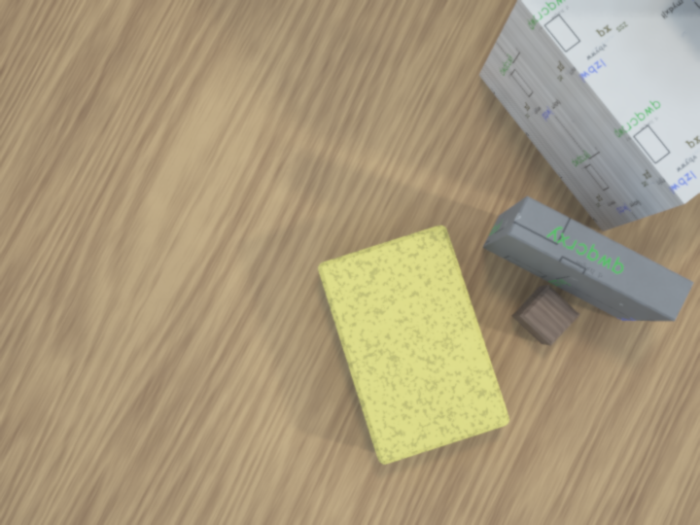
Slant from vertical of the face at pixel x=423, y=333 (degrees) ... 90°
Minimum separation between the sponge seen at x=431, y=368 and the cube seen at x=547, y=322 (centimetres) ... 2 cm
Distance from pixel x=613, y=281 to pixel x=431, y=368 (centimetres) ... 9 cm
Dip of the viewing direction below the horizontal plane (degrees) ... 86°
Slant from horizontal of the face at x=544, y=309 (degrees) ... 0°
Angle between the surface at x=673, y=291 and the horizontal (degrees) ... 0°
